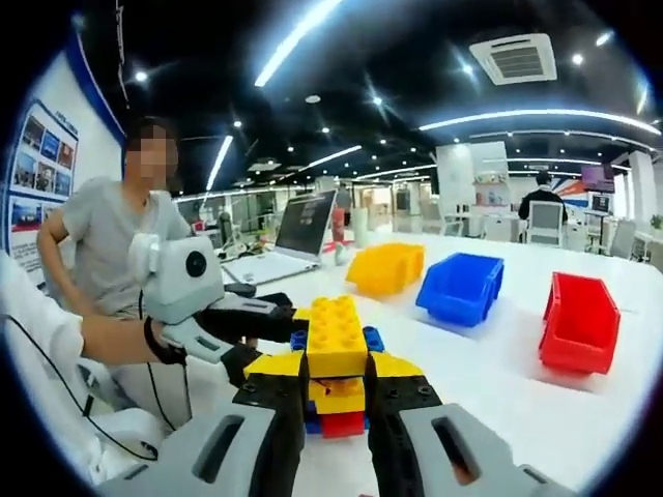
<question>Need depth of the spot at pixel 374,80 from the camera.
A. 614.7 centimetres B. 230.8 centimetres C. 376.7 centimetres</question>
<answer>B. 230.8 centimetres</answer>
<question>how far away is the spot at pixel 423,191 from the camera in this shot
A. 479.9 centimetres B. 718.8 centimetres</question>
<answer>A. 479.9 centimetres</answer>
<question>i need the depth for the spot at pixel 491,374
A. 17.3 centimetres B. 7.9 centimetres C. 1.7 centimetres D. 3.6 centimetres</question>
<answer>A. 17.3 centimetres</answer>
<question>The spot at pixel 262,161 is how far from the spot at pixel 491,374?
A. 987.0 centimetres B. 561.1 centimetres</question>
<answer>B. 561.1 centimetres</answer>
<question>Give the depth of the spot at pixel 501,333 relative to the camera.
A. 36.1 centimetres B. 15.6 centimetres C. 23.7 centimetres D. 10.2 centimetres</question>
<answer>C. 23.7 centimetres</answer>
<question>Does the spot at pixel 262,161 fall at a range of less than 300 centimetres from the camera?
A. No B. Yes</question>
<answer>A. No</answer>
